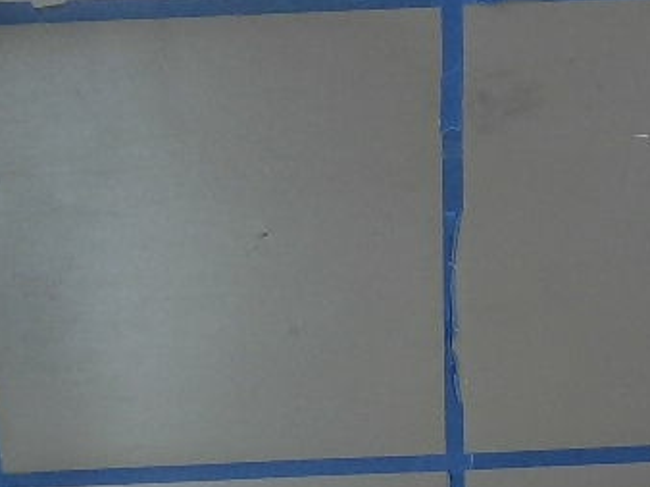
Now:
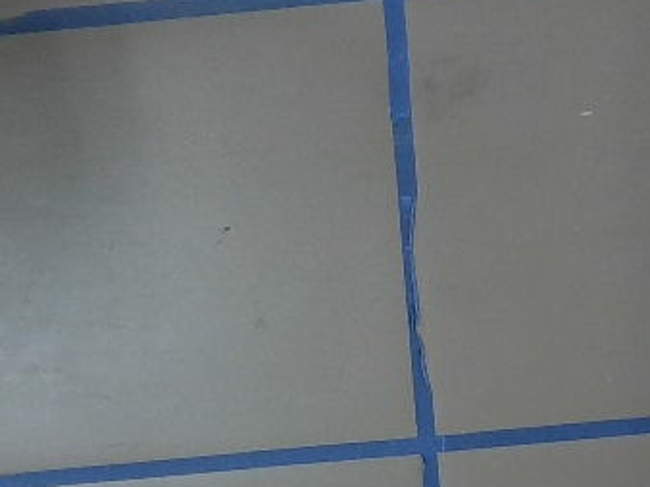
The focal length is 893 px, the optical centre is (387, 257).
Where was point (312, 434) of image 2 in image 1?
[338, 446]
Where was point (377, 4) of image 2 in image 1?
[435, 12]
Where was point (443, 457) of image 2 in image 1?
[470, 474]
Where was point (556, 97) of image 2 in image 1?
[612, 117]
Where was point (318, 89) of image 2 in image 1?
[367, 97]
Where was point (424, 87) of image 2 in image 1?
[477, 100]
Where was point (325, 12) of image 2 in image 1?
[381, 18]
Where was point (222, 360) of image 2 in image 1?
[250, 368]
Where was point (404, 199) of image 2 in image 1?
[449, 213]
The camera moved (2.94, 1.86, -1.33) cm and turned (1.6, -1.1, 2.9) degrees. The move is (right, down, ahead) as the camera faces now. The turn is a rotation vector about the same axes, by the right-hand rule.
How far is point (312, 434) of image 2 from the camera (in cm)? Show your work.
In image 1: (338, 446)
Lens distortion: small
Corrected for the turn = (338, 446) rotated by (-1.6, 1.1, -2.9) degrees = (365, 474)
Shift in x = 365 - 312 = 53 px
Pixels from centre = 365 - 387 = -22 px
Depth = (focal length * move right - pixels from centre * move ahead) / shift = (893 * 2.94 - (-22) * (-1.33)) / 53 = (2625.42 - 29.26) / 53 = 2596.16 / 53 = 49.0 cm
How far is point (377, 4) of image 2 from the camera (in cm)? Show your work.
In image 1: (435, 12)
Lens distortion: small
Corrected for the turn = (435, 12) rotated by (-1.6, 1.1, -2.9) degrees = (440, 36)
Shift in x = 440 - 377 = 63 px
Pixels from centre = 440 - 387 = 53 px
Depth = (focal length * move right - pixels from centre * move ahead) / shift = (893 * 2.94 - 53 * (-1.33)) / 63 = (2625.42 - (-70.49)) / 63 = 2695.91 / 63 = 42.8 cm
